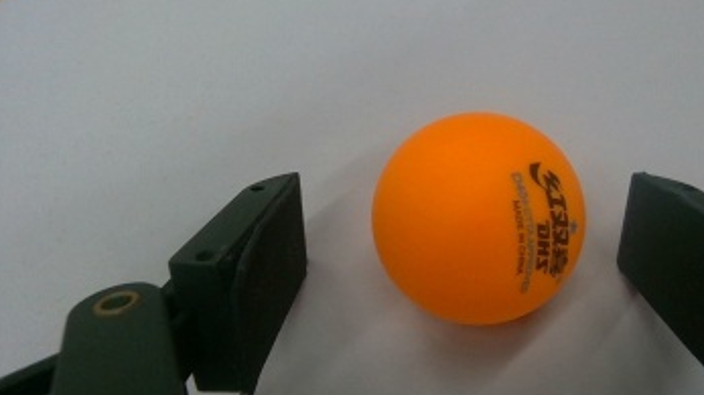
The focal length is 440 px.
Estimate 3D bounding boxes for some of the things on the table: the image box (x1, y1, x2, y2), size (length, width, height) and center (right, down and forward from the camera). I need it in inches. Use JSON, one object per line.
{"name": "orange ping pong ball", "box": [373, 111, 586, 324], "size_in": [1.4, 1.3, 1.5], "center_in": [0.9, 0.3, 3.3]}

